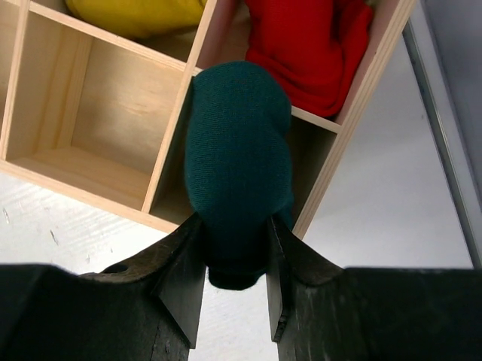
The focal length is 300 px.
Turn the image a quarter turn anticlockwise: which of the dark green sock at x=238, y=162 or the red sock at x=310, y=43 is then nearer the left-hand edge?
the red sock
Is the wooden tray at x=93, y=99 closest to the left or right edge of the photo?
left
